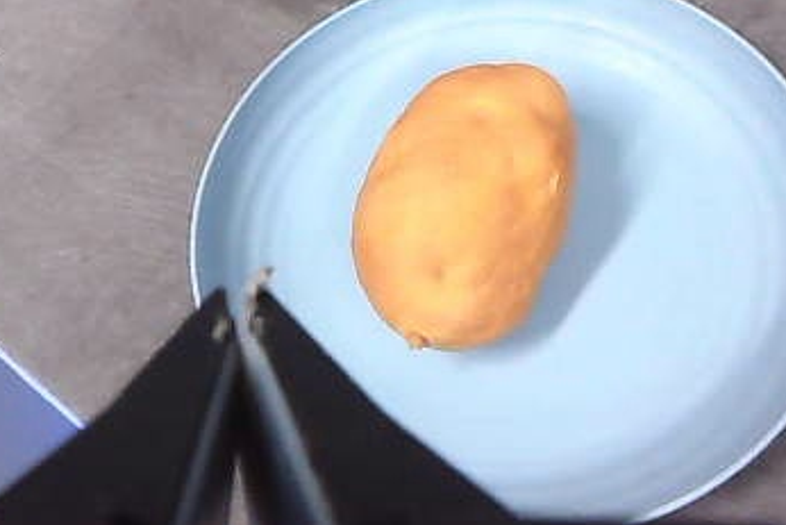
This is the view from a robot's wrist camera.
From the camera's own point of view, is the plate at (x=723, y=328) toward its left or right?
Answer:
right
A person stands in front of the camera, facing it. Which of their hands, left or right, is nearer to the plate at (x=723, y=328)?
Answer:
left
